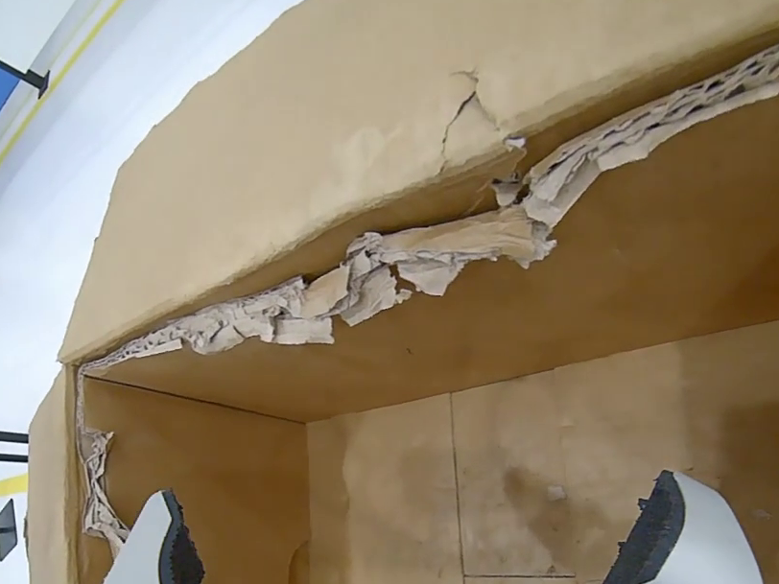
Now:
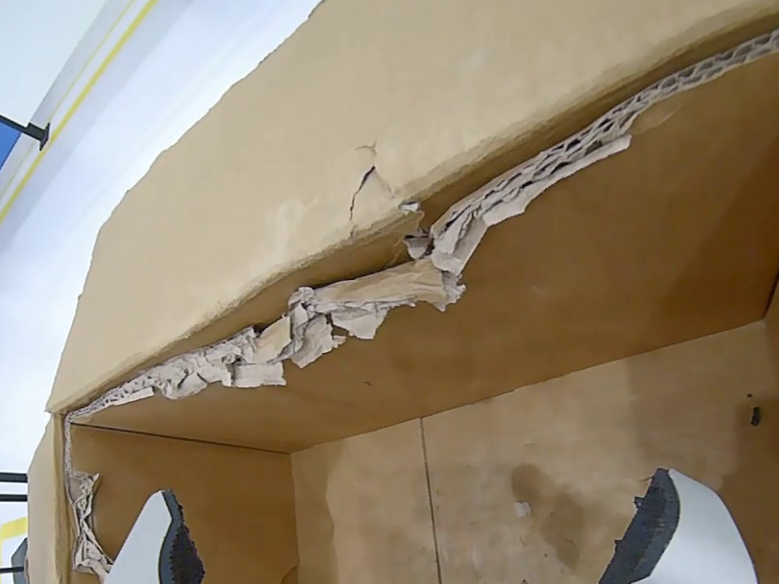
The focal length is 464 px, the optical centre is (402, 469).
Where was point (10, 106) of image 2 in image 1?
[8, 51]
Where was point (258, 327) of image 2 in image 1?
[307, 277]
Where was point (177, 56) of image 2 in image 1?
[186, 6]
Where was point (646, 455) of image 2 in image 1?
[693, 444]
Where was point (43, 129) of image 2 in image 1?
[43, 77]
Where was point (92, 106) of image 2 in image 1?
[94, 55]
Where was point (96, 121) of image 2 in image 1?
[98, 70]
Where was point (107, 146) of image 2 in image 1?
[109, 97]
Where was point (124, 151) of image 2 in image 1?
[126, 104]
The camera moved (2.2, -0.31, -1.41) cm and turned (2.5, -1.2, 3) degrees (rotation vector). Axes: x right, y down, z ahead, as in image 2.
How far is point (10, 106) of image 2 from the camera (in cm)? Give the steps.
Same point in image 1: (8, 51)
Lens distortion: too large to triangulate
Depth by eye: about 255.4 cm
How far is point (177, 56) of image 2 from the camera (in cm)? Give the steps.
Same point in image 1: (186, 6)
Lens distortion: too large to triangulate
Depth by eye: about 181.8 cm
